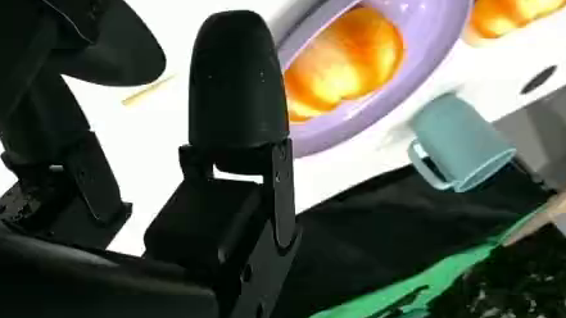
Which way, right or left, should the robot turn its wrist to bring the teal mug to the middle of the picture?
Right
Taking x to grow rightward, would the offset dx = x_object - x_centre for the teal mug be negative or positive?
Positive
